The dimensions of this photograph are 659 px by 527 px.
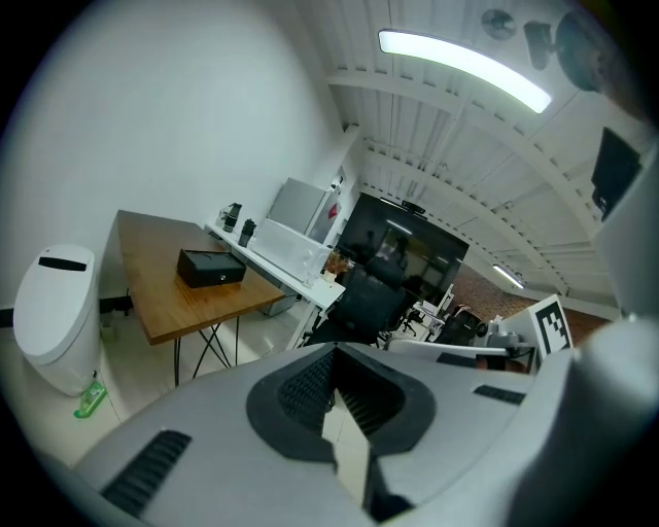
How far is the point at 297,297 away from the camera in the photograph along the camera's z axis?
231.4 centimetres

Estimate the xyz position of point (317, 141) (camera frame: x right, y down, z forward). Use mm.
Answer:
(-174, -1570, 1657)

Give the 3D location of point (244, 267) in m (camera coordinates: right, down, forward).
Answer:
(-0.377, 0.004, 0.628)

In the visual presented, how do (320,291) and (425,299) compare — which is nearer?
(320,291)

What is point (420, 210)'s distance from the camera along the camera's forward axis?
57.07 inches

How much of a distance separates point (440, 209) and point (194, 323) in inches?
166.27

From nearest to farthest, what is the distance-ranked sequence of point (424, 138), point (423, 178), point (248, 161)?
point (248, 161)
point (424, 138)
point (423, 178)

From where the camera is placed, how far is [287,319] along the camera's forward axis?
178.3 centimetres

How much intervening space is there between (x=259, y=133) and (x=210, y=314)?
1.43m

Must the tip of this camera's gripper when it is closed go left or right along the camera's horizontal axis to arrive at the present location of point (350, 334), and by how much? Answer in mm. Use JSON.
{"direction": "right", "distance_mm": 154}

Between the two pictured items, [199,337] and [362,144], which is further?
[362,144]

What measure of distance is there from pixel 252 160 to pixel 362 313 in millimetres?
1635

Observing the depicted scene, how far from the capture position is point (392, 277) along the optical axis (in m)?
1.22

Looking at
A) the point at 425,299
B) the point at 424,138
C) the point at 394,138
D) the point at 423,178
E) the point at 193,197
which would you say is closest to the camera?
the point at 193,197

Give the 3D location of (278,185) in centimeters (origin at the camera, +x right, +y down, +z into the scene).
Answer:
(-58.1, -88.4, 155.8)

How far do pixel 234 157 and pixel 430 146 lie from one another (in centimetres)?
237.2

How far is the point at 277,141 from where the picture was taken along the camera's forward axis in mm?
1207

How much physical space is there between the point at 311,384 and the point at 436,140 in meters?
2.59

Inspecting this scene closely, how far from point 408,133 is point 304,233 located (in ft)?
6.57

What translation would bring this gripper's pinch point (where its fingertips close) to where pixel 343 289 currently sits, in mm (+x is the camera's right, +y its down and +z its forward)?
(91, 144, 1182)

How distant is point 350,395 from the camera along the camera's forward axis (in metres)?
0.08

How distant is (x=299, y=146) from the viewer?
4.812ft

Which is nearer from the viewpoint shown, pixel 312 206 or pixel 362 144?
pixel 312 206

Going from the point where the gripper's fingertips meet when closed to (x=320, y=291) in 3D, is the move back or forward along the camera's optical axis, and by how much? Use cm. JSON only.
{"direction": "forward", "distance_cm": 86.6}

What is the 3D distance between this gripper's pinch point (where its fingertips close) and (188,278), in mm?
577

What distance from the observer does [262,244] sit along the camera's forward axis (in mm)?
995

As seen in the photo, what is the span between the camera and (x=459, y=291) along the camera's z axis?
5.05 metres
